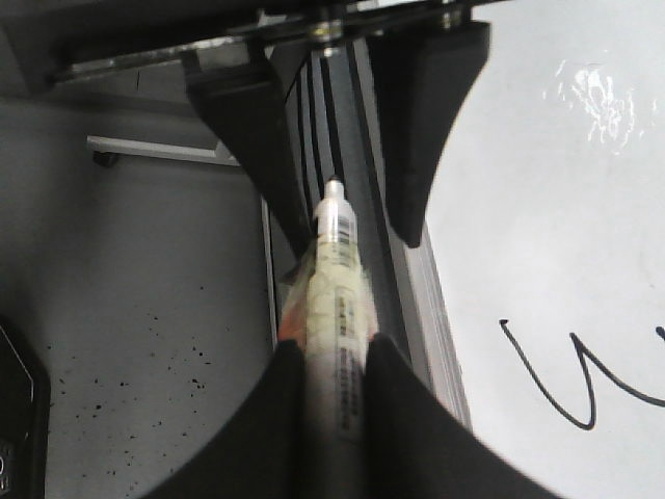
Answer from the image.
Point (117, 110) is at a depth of 1216 millimeters.
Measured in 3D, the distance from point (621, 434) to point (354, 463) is 221 millimeters.
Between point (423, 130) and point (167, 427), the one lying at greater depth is point (167, 427).
